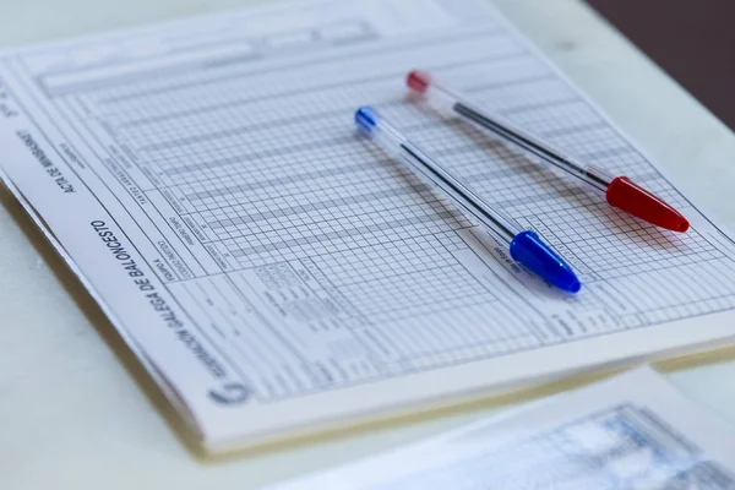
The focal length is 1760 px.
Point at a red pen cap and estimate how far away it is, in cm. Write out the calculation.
Pixel: (643, 205)
Endpoints: (609, 185), (687, 228)
Apparent size = sqrt((687 - 609)^2 + (228 - 185)^2) = 89 px
Real size ≈ 3.7 cm
Distance = focal length * real size / apparent size = 1760 * 3.7 / 89 = 73.2 cm
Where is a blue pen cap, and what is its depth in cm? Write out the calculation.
Pixel: (544, 261)
Endpoints: (513, 238), (578, 289)
Apparent size = sqrt((578 - 513)^2 + (289 - 238)^2) = 83 px
Real size ≈ 3.3 cm
Distance = focal length * real size / apparent size = 1760 * 3.3 / 83 = 70.0 cm
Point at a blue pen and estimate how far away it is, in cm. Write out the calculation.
Pixel: (471, 202)
Endpoints: (358, 112), (578, 288)
Apparent size = sqrt((578 - 358)^2 + (288 - 112)^2) = 282 px
Real size ≈ 11.7 cm
Distance = focal length * real size / apparent size = 1760 * 11.7 / 282 = 73.0 cm
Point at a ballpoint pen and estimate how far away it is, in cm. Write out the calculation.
Pixel: (554, 156)
Endpoints: (407, 77), (686, 227)
Apparent size = sqrt((686 - 407)^2 + (227 - 77)^2) = 317 px
Real size ≈ 13.7 cm
Distance = focal length * real size / apparent size = 1760 * 13.7 / 317 = 76.1 cm
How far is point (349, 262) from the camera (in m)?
0.706
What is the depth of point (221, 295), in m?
0.682
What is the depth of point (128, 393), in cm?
65.2
